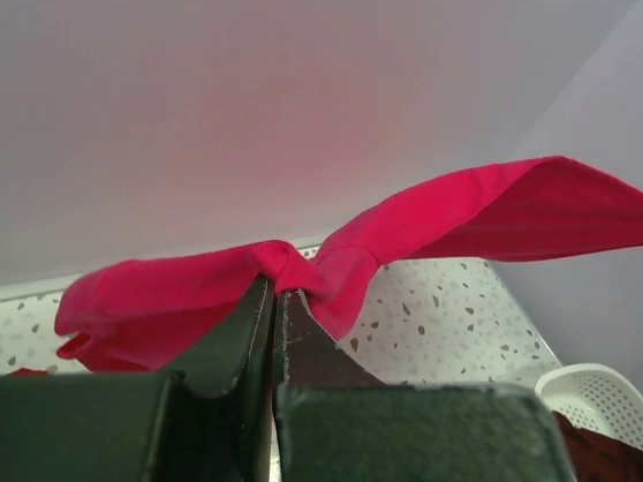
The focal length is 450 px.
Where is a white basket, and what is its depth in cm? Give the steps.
Position in the image: (606, 396)
Edge pixels: (595, 432), (617, 372)
Span in the image = sqrt((617 - 595)^2 + (432 - 372)^2) = 64 px
Actual span: about 11.5 cm
Distance = focal length * actual span / span in the image = 450 * 11.5 / 64 = 80.9 cm
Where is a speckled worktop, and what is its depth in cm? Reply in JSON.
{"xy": [433, 315], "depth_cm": 83.6}
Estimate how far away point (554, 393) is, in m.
0.779
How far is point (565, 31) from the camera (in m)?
0.709
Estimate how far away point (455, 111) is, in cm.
75.6
